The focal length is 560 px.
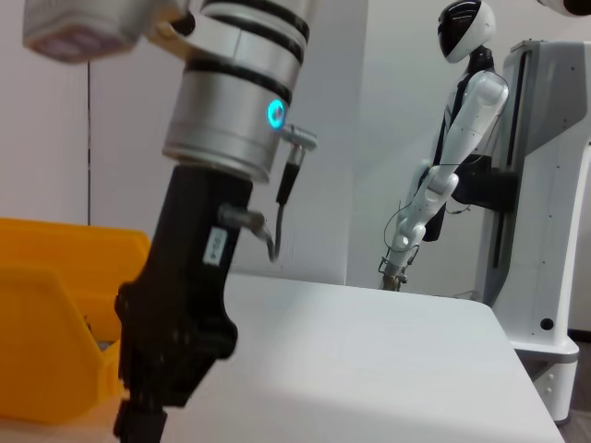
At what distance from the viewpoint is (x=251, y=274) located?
0.837m

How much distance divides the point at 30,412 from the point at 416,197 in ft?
5.451

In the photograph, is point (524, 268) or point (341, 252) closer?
point (341, 252)

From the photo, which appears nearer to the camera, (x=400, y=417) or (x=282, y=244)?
(x=400, y=417)

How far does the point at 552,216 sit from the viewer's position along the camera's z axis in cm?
185.3

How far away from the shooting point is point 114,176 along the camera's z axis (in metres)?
0.854

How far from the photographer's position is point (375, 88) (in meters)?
2.351

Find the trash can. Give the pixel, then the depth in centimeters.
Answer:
(46, 341), 37.2 centimeters

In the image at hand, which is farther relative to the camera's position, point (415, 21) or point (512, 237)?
point (415, 21)

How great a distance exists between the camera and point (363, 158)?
2.414 meters

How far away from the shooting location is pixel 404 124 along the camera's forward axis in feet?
7.678

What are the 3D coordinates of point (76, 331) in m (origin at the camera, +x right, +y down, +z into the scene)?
(-0.136, 0.069, 0.362)

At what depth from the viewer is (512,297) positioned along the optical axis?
6.358 feet

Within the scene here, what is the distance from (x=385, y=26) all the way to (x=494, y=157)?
72.6 cm

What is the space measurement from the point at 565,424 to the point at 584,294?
33.61 inches

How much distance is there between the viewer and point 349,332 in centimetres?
61.5

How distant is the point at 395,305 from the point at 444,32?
1.506 meters

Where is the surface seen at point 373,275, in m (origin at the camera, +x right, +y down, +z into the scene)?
(0.372, 0.228, 2.485)
